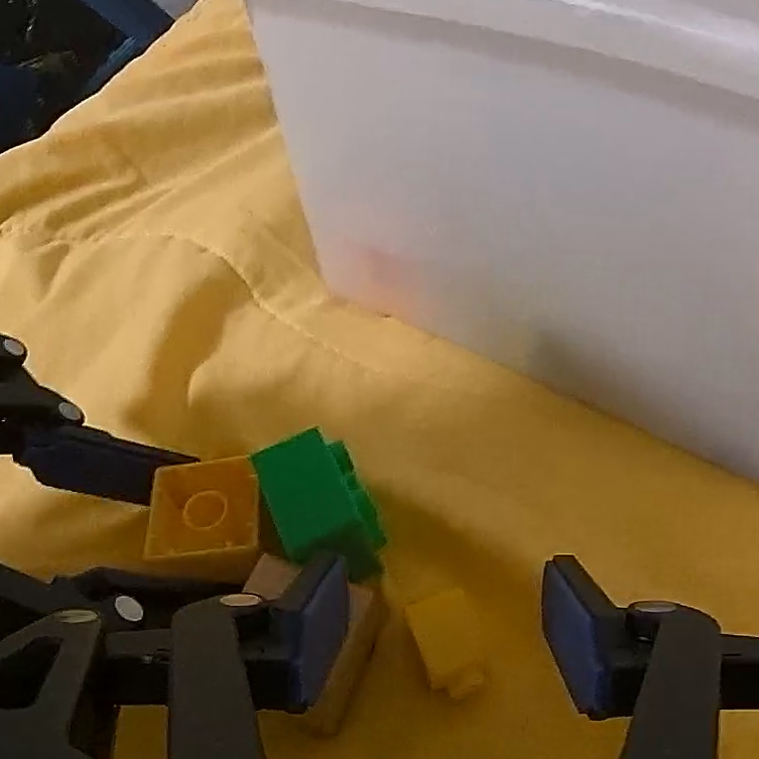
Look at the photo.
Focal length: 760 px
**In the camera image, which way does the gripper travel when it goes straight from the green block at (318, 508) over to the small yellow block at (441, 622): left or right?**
right

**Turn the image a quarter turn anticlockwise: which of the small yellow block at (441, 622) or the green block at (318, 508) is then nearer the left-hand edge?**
the green block

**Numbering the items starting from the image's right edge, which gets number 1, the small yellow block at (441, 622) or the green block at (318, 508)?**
the small yellow block

